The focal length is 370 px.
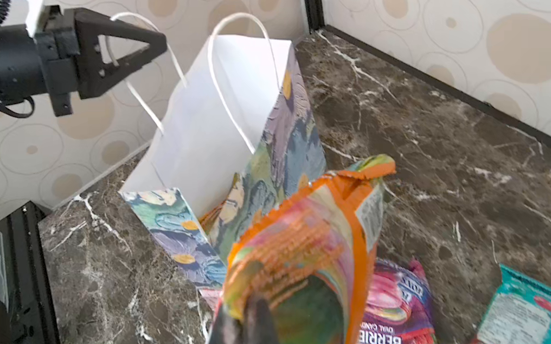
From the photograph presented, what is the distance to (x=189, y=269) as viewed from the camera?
16.41 inches

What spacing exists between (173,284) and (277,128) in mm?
321

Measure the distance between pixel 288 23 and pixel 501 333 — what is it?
2.196 ft

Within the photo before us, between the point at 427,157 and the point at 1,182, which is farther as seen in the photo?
the point at 1,182

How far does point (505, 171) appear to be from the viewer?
1.801ft

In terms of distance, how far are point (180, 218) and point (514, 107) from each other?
0.562 meters

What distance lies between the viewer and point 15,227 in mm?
666

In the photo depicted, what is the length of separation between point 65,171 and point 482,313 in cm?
71.5

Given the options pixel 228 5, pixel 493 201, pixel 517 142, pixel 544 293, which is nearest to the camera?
pixel 544 293

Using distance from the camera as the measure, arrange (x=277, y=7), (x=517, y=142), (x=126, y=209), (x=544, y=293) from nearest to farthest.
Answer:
(x=544, y=293) → (x=517, y=142) → (x=126, y=209) → (x=277, y=7)

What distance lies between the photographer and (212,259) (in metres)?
0.392

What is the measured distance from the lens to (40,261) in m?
0.614

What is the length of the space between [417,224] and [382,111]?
0.205 metres

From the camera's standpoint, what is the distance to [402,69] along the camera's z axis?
704 millimetres

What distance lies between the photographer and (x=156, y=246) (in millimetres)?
589

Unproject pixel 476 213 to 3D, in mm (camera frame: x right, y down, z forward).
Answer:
(265, 46, 525)

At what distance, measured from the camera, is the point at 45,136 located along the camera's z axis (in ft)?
2.106

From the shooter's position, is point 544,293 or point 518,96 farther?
point 518,96

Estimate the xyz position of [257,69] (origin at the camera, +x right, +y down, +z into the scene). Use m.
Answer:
(-0.022, -0.114, 0.415)

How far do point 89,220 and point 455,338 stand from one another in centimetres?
57.0

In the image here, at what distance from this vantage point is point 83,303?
559 mm

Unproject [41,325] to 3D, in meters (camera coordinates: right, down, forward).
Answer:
(-0.344, 0.206, 0.542)

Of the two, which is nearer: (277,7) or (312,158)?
(312,158)
